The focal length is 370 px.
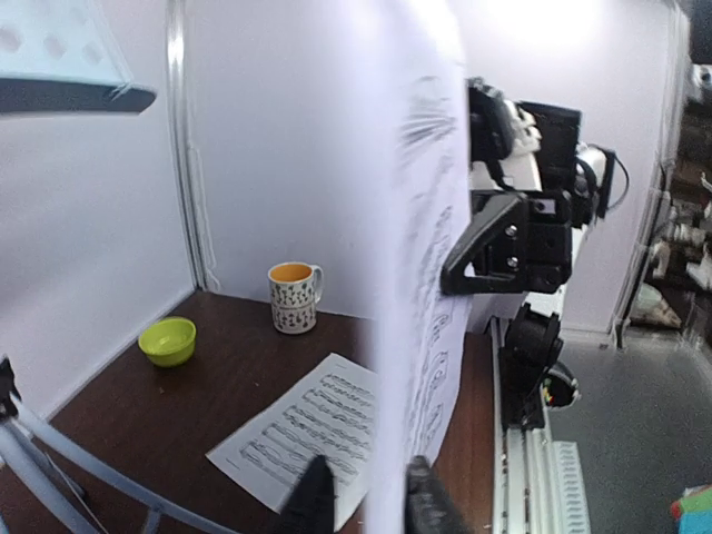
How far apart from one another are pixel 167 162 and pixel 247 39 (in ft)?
1.092

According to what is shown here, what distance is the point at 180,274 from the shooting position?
85.3cm

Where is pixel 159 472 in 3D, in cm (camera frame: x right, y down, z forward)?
(-28.4, 26.7, 41.7)

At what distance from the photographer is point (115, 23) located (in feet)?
1.660

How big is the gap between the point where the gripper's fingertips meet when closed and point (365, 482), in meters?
0.400

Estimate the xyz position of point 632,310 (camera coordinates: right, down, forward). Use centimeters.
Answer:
(57.8, 7.0, 66.9)

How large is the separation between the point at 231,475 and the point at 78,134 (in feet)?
2.064

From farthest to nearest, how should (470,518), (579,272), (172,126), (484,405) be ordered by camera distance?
(172,126), (579,272), (484,405), (470,518)

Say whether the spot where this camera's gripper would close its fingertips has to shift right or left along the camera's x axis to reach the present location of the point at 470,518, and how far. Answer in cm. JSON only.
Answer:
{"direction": "right", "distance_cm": 12.6}

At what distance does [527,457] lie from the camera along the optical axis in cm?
45.5

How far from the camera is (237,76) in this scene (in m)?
0.684

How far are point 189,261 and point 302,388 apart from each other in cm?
50.5

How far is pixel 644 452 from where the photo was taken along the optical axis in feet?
1.396

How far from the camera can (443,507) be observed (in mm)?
66

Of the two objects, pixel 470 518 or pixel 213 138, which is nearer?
pixel 470 518

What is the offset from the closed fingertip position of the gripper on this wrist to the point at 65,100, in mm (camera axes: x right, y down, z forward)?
(-168, -152, 52)

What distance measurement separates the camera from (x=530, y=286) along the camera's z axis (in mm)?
236

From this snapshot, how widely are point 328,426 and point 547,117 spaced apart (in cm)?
47.7

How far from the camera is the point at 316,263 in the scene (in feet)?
2.742

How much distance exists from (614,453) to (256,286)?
0.840 meters

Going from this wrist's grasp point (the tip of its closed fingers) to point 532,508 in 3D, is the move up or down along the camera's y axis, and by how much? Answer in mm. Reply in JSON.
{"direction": "down", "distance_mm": 238}

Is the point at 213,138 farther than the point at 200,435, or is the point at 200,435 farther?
the point at 213,138

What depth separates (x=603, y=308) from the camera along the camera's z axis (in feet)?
2.285

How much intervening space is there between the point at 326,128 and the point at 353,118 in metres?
0.059

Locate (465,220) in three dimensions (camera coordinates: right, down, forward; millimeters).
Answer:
(58, -34, 212)

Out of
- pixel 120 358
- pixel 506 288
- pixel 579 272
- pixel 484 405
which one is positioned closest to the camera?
pixel 506 288

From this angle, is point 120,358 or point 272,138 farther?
point 272,138
